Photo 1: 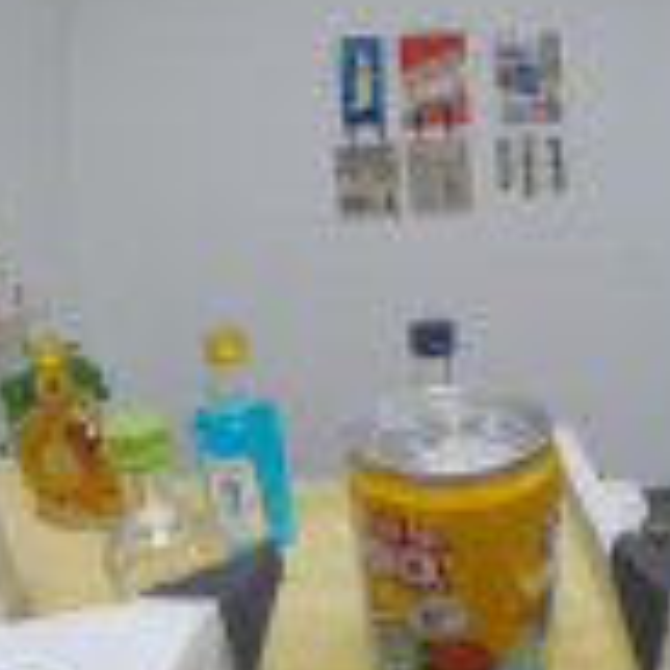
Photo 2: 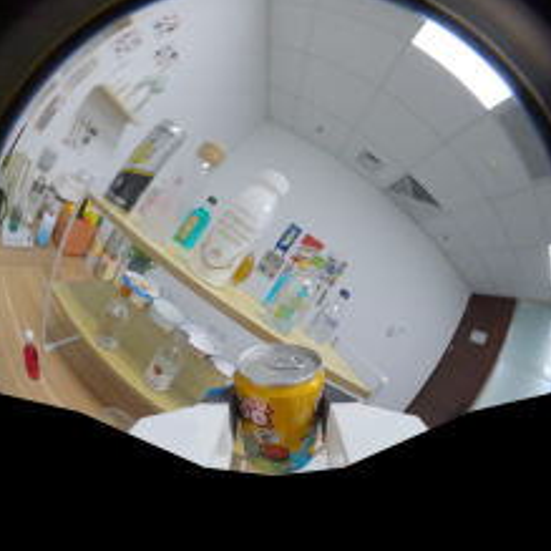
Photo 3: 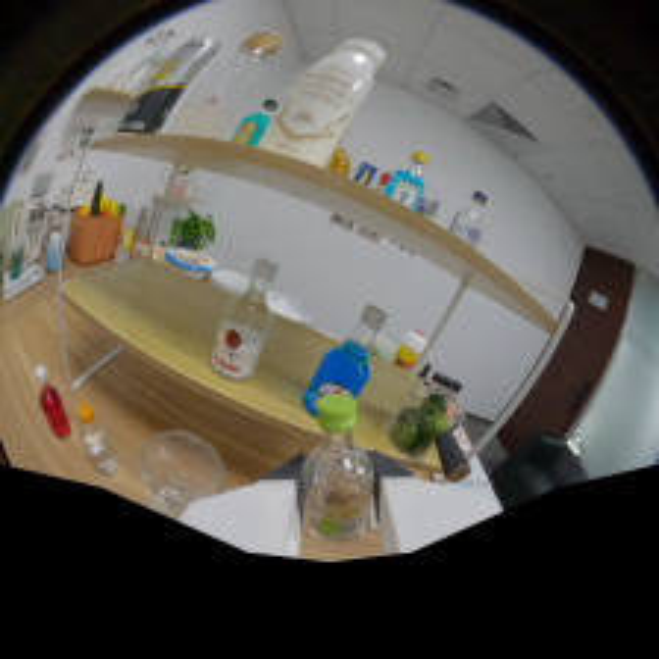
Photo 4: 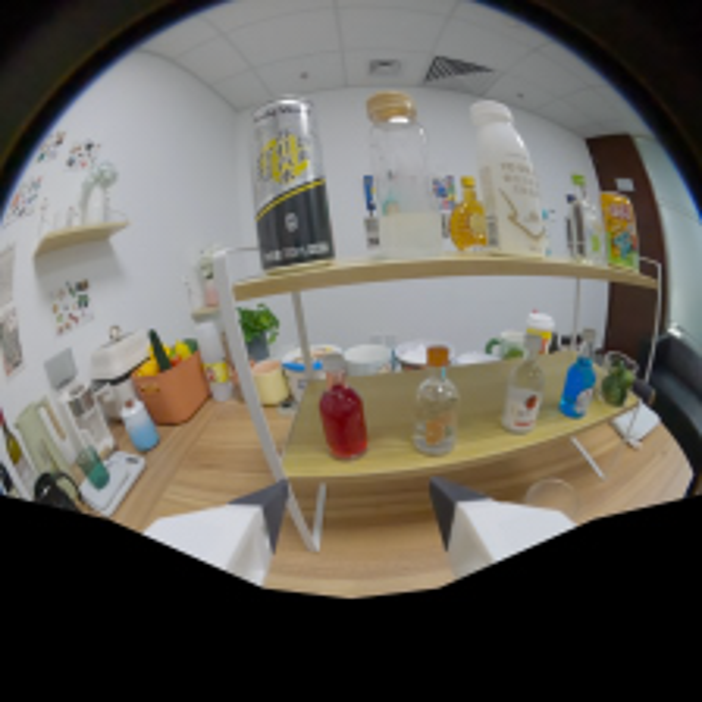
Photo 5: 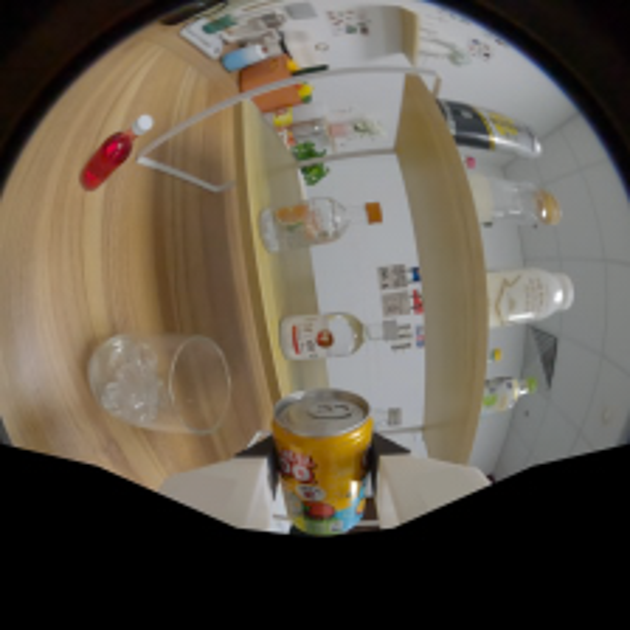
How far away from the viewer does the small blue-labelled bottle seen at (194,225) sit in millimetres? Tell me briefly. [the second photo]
Maybe 340 millimeters.
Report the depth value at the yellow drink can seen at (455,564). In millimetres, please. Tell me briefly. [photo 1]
135 millimeters from the camera.
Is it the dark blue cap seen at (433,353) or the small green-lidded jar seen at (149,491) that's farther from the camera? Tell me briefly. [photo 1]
That's the dark blue cap.
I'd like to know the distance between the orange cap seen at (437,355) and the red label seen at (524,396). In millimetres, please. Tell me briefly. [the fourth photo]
About 100 millimeters apart.
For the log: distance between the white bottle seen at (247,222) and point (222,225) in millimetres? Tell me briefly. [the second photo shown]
That's roughly 27 millimeters.
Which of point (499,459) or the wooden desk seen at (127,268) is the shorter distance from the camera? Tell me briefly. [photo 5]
The wooden desk seen at (127,268), I think.
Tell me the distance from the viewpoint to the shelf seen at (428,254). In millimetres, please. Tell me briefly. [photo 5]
Close to 266 millimeters.
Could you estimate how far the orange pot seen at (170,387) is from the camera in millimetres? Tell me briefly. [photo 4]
Close to 548 millimeters.
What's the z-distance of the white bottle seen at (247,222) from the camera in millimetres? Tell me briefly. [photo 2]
Somewhere near 229 millimeters.
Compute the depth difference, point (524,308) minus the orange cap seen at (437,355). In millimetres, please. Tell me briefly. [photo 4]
Something like 1777 millimeters.
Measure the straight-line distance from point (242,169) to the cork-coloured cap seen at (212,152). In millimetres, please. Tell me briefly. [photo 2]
Around 2048 millimeters.
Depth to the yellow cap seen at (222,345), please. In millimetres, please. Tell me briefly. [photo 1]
262 millimeters.
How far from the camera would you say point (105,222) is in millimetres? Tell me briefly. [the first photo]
Looks like 2038 millimeters.
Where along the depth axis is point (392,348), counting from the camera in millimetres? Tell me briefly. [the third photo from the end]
Maybe 659 millimeters.
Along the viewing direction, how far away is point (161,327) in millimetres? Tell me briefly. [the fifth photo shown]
Somewhere near 254 millimeters.
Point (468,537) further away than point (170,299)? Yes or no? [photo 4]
no
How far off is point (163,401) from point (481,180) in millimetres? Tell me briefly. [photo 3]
Estimated: 2419 millimeters.
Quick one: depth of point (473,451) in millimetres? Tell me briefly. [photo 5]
About 2016 millimeters from the camera.
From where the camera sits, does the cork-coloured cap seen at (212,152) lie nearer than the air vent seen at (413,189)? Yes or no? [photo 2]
yes
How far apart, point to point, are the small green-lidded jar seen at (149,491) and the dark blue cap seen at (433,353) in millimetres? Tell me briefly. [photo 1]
Around 127 millimeters.
